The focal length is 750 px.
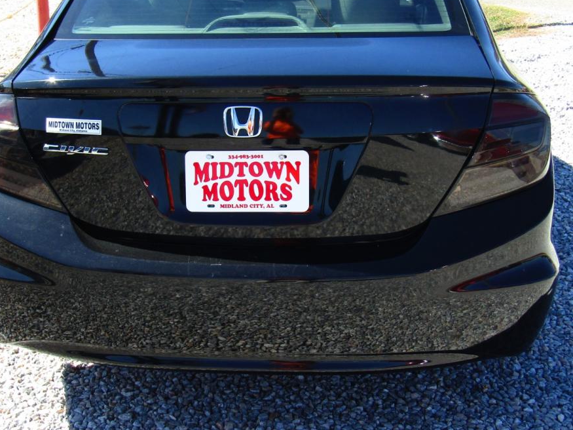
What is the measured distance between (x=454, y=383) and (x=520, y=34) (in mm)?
8568

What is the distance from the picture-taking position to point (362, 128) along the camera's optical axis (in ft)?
6.60

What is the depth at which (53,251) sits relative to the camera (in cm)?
209

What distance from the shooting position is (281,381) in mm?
2755

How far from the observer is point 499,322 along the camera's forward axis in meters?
2.18

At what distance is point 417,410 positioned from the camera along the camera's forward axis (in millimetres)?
2599

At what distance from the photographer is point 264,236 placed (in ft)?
6.80

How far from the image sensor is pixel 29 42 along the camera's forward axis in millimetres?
9708

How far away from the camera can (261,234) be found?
207 centimetres

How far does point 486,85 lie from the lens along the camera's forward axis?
2090 millimetres

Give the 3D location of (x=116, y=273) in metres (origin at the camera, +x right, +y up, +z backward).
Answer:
(-0.47, -0.16, -2.06)

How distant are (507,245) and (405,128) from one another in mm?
444

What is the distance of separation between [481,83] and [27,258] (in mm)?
1363

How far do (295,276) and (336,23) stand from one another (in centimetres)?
98

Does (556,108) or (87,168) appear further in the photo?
(556,108)

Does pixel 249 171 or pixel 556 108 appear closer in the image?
pixel 249 171

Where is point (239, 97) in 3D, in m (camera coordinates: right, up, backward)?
(-0.13, 0.31, -2.01)

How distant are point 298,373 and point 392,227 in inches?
19.4

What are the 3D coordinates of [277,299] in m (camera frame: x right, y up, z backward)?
(-0.03, -0.23, -2.06)

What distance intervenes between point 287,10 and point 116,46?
633 millimetres
